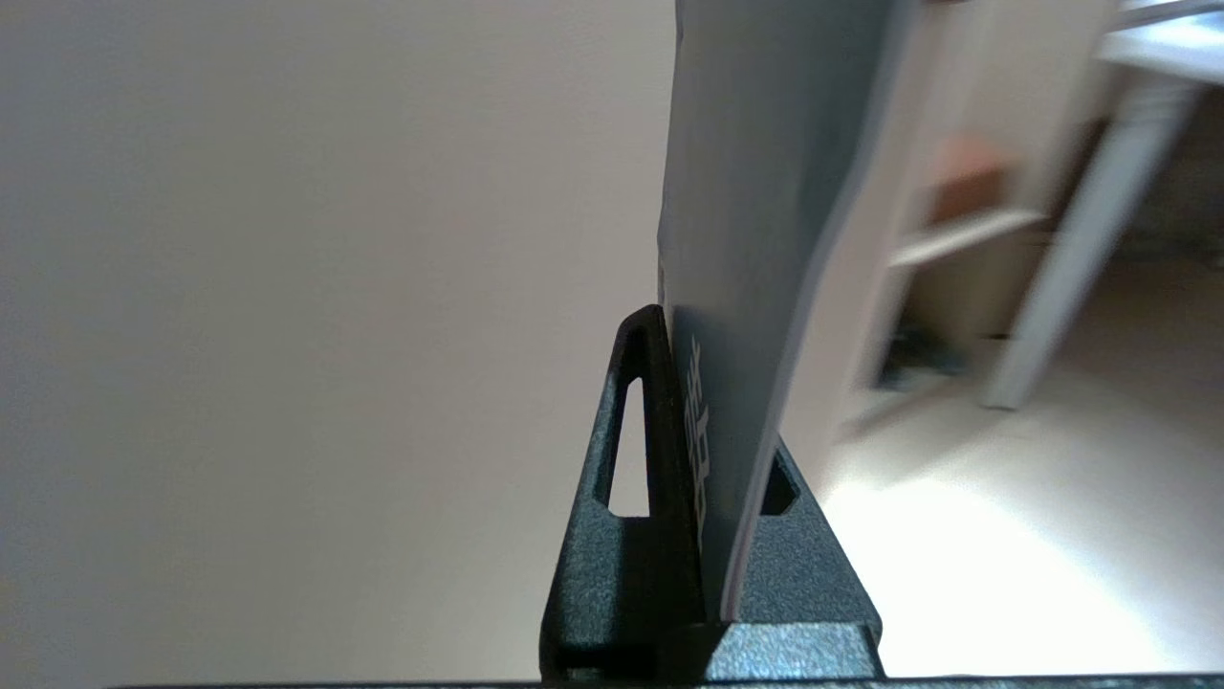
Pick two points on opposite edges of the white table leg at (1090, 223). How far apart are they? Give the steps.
Actual size ≈ 66.1 cm
Opposite edges: (987, 406), (1173, 77)
Size in pixels = √((1173 − 987)² + (406 − 77)²) = 378 px
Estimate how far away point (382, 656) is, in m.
0.54
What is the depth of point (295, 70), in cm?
27.4
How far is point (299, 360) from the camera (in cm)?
35.4
